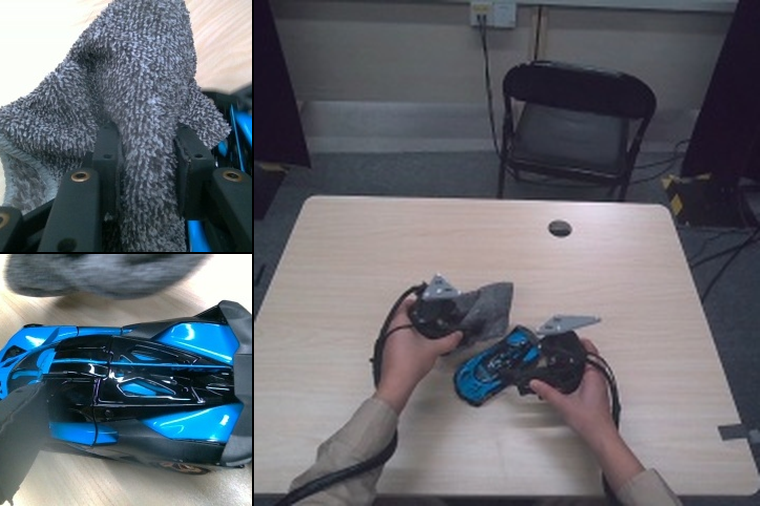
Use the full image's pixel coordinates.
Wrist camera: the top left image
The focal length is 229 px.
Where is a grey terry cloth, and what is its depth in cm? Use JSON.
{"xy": [130, 89], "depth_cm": 8.8}
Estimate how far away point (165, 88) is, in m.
0.090
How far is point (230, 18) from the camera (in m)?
0.304
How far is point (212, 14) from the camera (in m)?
0.303
